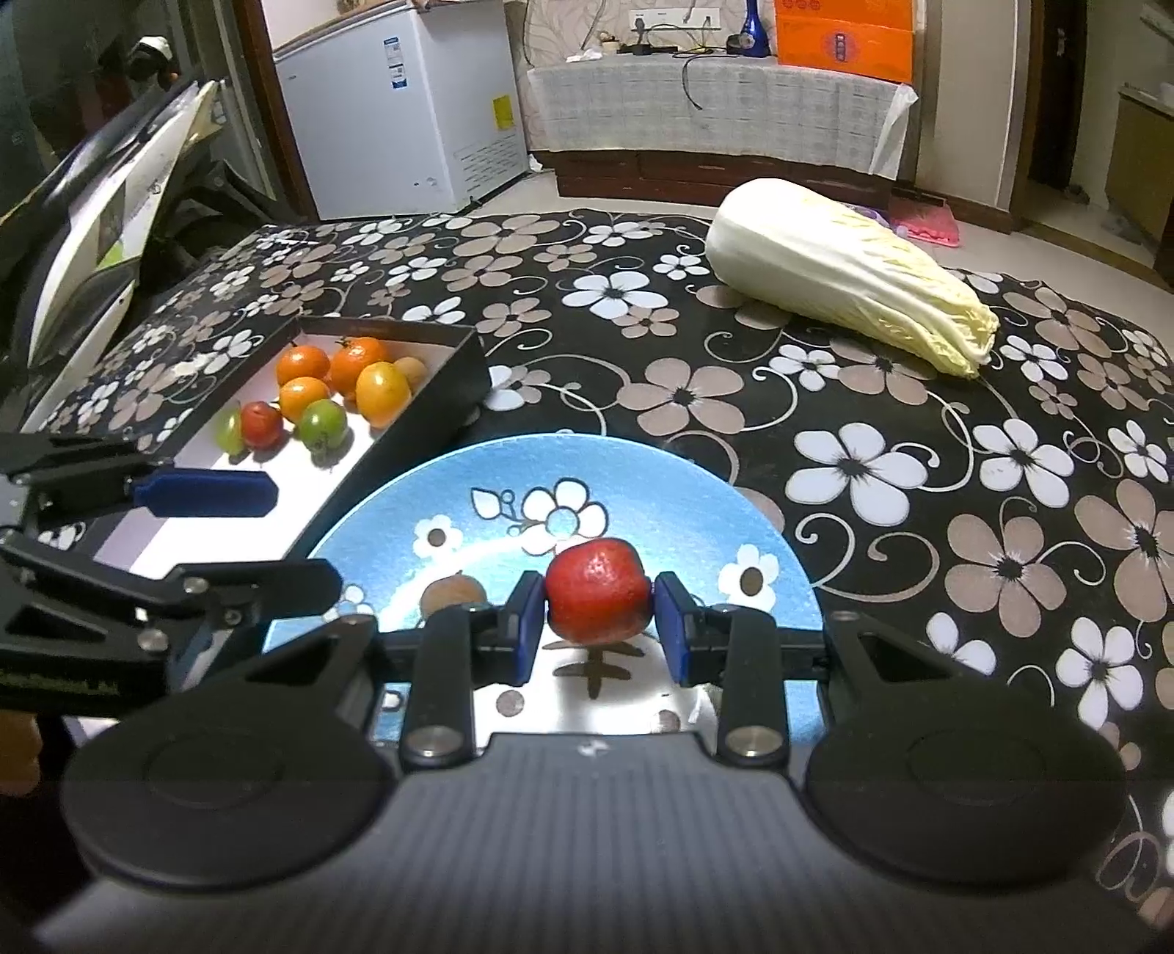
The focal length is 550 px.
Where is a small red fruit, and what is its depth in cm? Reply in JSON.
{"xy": [594, 596], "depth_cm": 13.7}
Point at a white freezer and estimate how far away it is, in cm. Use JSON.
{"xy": [398, 97], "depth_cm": 151.1}
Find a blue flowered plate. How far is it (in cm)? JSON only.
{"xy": [383, 530], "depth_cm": 22.7}
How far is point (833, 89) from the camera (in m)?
1.189
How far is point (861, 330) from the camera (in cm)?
31.7
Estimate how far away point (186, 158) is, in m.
0.884
